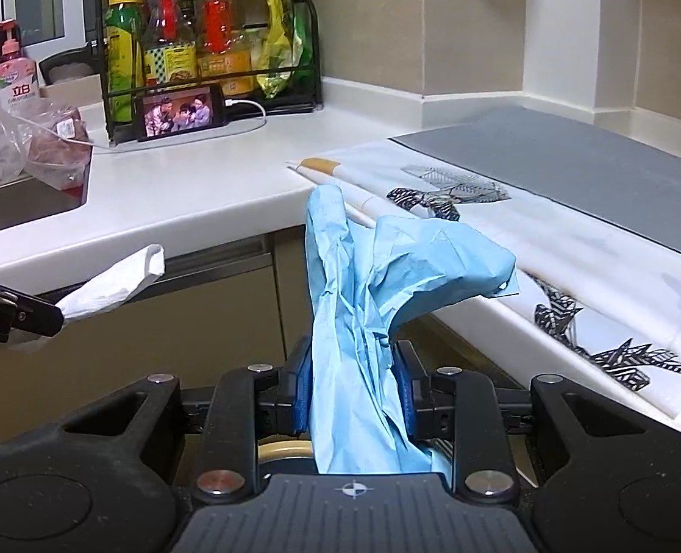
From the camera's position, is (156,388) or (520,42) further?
(520,42)

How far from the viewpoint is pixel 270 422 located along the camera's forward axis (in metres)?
0.09

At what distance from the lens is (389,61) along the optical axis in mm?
639

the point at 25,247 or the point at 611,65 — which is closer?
the point at 25,247

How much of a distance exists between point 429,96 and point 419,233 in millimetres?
537

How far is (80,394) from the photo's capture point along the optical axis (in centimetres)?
40.2

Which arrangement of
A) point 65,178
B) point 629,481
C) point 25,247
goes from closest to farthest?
point 629,481 → point 25,247 → point 65,178

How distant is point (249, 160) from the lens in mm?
534

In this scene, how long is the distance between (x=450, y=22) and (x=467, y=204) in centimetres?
36.4

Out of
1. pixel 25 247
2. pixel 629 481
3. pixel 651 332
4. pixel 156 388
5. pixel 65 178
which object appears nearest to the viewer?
pixel 629 481

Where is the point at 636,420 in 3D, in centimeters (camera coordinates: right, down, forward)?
(5.4, 2.8, 6.8)

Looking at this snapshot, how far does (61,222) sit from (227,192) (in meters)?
0.18

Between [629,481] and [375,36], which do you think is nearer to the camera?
[629,481]

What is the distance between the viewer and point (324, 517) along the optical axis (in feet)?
0.17

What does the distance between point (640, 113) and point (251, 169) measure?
636 millimetres

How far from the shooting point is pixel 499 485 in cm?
5.7

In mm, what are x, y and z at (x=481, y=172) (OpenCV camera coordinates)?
(145, -106, 441)

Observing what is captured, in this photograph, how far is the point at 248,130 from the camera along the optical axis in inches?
27.02

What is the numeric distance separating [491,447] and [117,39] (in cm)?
80.1

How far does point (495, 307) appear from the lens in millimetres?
256

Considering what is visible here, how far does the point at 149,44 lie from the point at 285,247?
48.5 cm

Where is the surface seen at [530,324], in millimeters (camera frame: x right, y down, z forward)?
(106, 28, 240)

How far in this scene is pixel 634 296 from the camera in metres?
0.24
